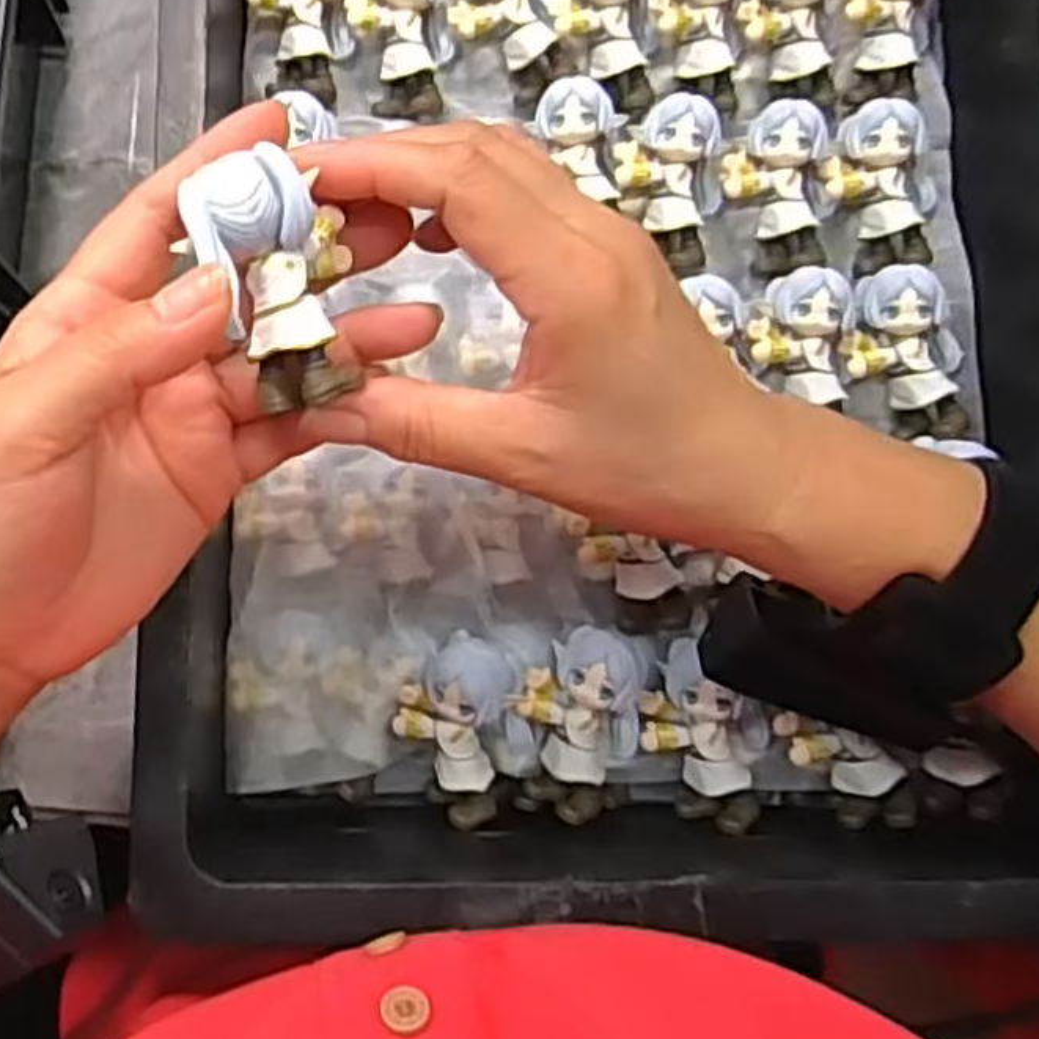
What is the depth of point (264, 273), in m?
0.24
